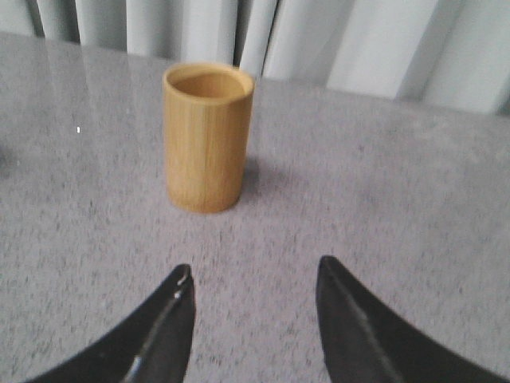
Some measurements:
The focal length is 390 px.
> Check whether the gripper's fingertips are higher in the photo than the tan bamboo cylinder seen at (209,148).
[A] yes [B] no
[B] no
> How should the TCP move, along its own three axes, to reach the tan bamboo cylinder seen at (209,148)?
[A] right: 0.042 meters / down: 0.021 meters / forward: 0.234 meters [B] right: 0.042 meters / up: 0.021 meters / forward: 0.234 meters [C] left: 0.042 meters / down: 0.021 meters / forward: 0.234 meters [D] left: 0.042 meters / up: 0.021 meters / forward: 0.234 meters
[C] left: 0.042 meters / down: 0.021 meters / forward: 0.234 meters
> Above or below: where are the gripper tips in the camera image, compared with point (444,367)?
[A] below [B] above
[B] above
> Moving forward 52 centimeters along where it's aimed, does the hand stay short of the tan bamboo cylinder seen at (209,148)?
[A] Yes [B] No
[B] No
